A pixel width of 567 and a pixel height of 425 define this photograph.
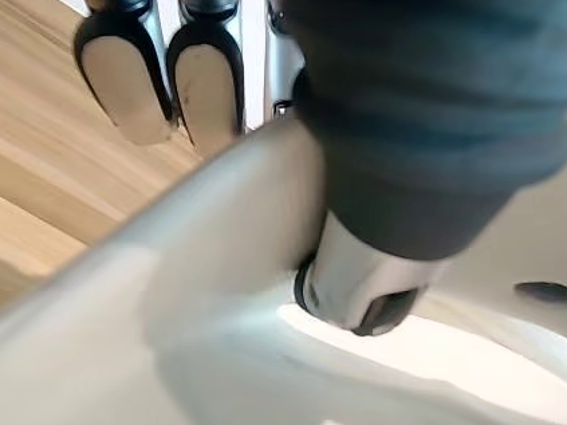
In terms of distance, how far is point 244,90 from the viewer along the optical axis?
0.384 feet

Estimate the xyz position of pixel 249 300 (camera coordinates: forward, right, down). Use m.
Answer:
(0.091, -0.008, 0.020)

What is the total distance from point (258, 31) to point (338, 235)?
8.4 centimetres

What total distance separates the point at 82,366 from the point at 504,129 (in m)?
0.082

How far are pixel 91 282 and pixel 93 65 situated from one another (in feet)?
0.211

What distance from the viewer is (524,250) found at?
7.7 cm

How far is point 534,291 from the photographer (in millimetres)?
86

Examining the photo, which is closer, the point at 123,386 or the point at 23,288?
the point at 123,386

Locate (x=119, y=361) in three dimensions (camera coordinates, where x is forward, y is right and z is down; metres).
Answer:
(0.084, -0.035, 0.031)

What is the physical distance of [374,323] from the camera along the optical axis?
0.075 m

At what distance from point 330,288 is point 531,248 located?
36mm

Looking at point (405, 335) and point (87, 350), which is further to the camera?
point (405, 335)

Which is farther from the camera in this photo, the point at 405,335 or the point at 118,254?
the point at 405,335

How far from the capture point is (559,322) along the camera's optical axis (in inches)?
3.72

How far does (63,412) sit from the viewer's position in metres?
0.080

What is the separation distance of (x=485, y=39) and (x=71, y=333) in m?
0.077

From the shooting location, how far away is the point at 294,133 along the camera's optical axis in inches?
2.61

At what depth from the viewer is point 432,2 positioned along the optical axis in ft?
0.130

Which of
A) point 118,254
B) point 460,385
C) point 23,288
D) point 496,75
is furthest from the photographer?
point 460,385

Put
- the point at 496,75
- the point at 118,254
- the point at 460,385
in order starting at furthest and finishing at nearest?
1. the point at 460,385
2. the point at 118,254
3. the point at 496,75

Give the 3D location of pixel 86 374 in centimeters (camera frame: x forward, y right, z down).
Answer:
(8.0, -4.0, 3.3)

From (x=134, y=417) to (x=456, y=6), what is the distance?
102mm

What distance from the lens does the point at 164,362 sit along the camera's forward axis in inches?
3.64
